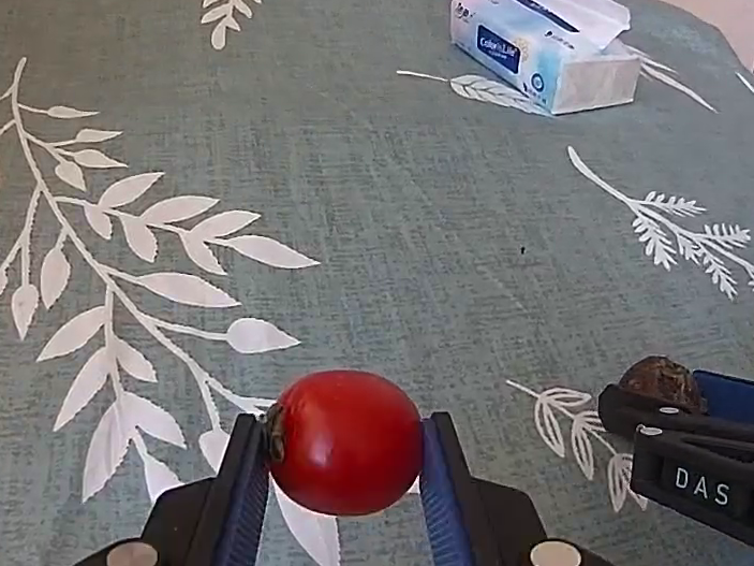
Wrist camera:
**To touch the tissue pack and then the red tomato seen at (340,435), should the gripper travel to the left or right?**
left

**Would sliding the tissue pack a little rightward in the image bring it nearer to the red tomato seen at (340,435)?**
no

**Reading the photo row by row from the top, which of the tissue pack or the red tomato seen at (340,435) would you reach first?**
the tissue pack

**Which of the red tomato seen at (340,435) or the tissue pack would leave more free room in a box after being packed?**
the red tomato

